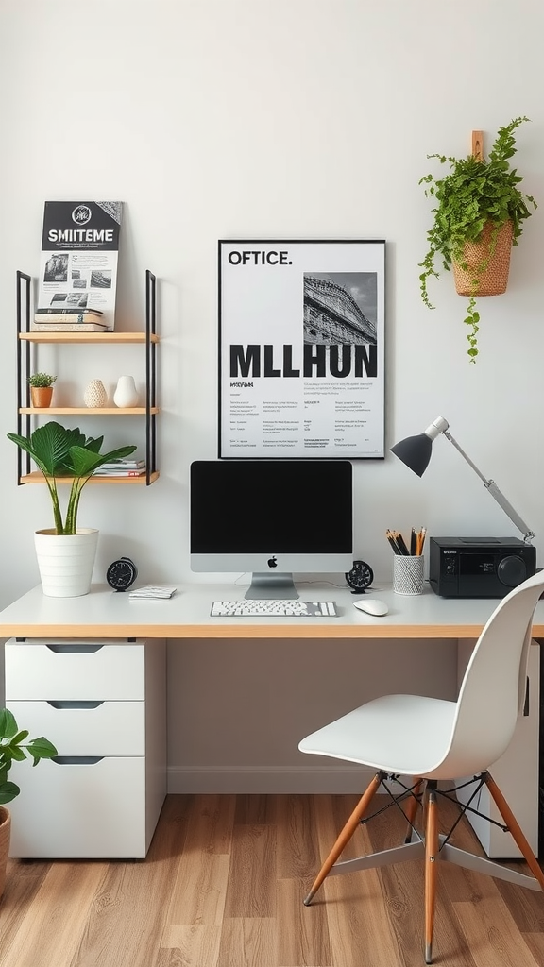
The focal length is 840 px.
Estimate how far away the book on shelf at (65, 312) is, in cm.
277.1
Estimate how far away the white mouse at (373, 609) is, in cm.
246.1
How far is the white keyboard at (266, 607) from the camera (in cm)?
249.8
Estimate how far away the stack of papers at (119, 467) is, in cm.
279.7
